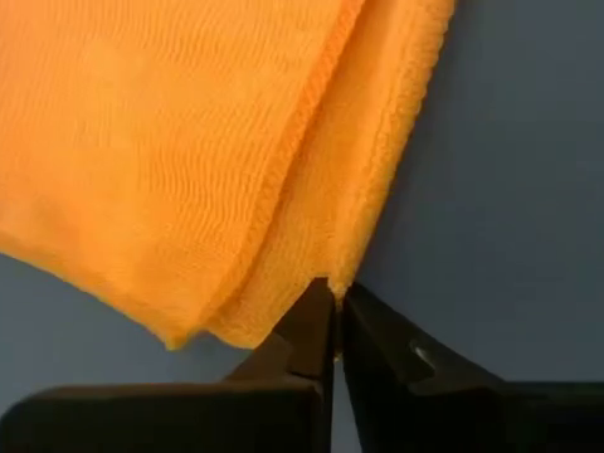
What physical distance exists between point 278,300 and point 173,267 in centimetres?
3.4

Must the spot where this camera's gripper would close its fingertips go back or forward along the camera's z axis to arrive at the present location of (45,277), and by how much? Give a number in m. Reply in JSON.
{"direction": "forward", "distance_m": 0.036}

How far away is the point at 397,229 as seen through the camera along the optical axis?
0.114 meters

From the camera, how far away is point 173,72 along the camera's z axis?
11.4 centimetres

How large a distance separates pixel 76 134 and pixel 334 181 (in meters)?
0.081

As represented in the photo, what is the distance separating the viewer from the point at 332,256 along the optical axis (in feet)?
0.365

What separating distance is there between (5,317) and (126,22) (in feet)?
0.389

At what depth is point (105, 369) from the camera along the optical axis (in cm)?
14.4

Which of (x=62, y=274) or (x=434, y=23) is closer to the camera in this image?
(x=434, y=23)

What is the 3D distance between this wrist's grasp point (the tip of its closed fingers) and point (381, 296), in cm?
1.6

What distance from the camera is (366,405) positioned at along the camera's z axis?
0.254ft

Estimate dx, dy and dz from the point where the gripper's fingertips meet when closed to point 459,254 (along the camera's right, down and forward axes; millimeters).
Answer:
(34, -12, 2)

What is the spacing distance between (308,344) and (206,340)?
2.80 inches

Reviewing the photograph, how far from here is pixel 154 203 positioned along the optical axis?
120 millimetres

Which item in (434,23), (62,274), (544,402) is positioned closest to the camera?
(544,402)

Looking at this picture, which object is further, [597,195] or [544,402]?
[597,195]

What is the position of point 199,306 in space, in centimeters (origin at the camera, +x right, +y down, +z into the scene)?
(-3.1, 2.4, 12.2)

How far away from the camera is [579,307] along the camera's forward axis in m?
0.106

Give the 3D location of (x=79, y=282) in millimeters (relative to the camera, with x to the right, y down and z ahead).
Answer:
(-73, 18, 131)

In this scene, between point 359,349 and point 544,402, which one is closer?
point 544,402

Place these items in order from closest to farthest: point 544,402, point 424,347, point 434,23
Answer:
point 544,402 < point 424,347 < point 434,23

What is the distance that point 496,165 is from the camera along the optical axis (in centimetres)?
10.6

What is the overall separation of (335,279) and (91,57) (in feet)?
0.318

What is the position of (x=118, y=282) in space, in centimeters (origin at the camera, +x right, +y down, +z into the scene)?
(-5.8, 1.8, 12.7)

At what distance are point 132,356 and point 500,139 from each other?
13.4cm

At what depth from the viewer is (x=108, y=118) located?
0.397 feet

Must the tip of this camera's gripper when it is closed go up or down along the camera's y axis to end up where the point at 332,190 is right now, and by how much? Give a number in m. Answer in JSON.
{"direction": "up", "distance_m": 0.030}
